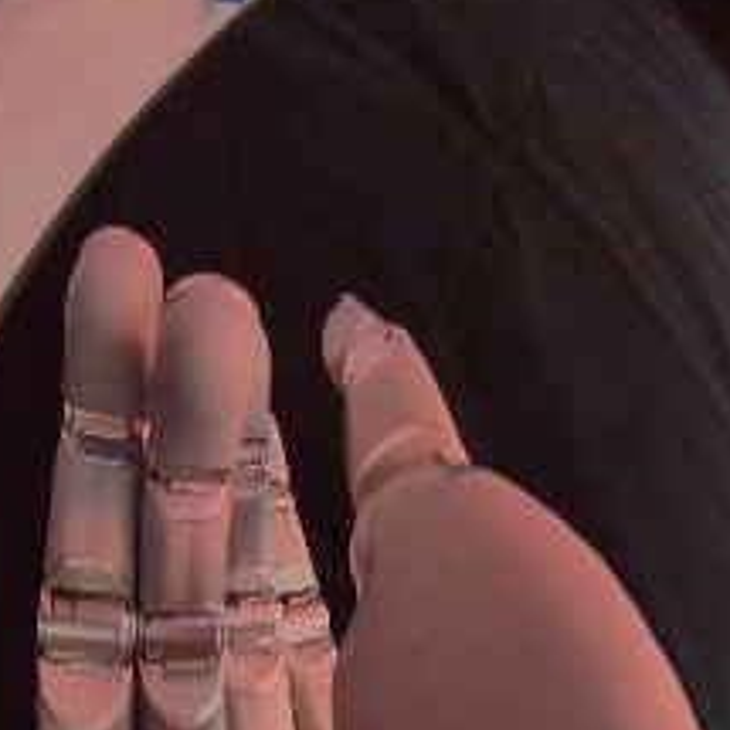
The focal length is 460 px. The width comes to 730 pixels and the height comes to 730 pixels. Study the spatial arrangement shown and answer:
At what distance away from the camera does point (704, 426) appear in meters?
0.927

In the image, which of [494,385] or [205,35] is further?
[494,385]

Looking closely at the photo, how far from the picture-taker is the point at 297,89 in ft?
2.394

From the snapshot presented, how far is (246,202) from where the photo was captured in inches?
24.79

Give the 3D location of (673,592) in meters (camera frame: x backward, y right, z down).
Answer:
(-0.756, 0.638, 0.335)

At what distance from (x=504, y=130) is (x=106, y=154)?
0.822 meters

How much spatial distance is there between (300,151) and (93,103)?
49.7 cm

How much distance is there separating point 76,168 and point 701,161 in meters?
1.790

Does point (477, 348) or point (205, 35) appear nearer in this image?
point (205, 35)

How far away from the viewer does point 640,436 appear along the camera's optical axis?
0.816 meters

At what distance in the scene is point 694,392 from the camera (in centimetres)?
93.8

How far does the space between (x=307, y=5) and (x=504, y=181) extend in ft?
1.483

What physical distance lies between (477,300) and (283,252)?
0.313 metres

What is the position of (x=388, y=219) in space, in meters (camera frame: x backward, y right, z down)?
(-0.721, 0.036, -0.184)

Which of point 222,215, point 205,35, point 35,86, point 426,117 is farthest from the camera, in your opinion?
point 426,117

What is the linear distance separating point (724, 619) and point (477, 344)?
828 millimetres

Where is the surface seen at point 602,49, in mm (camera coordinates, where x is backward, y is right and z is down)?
(-1259, 714, -833)

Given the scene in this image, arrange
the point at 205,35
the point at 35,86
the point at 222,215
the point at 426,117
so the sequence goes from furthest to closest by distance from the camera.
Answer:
the point at 426,117
the point at 222,215
the point at 205,35
the point at 35,86

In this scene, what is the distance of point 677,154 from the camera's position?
4.129 ft

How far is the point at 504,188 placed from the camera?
84.7 centimetres

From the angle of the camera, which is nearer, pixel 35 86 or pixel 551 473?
pixel 35 86

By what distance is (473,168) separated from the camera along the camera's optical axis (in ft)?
2.722

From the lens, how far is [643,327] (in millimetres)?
909
